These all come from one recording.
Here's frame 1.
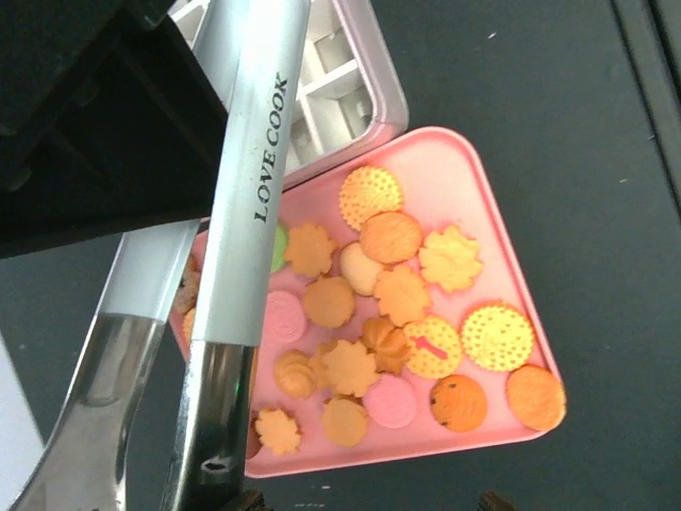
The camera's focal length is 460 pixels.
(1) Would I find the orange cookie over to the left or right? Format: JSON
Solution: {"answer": "right"}
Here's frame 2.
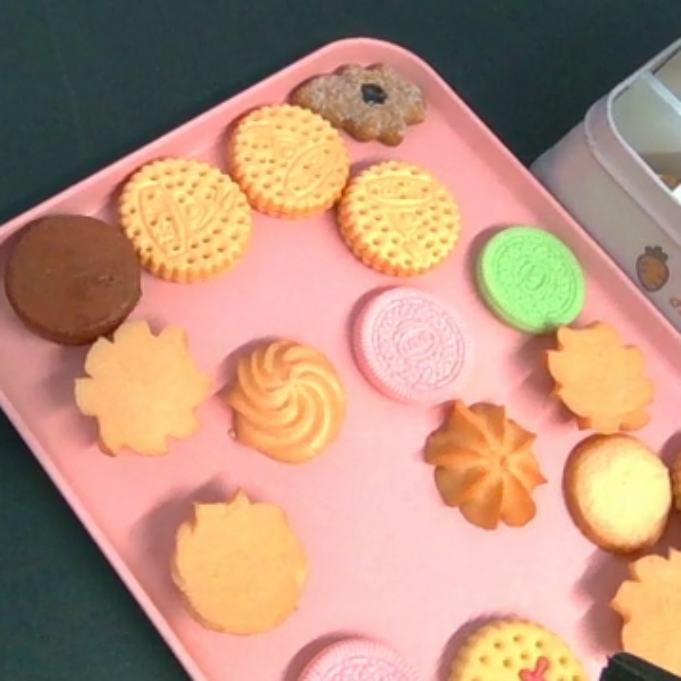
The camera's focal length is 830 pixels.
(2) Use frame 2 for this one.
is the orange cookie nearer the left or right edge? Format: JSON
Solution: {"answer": "left"}
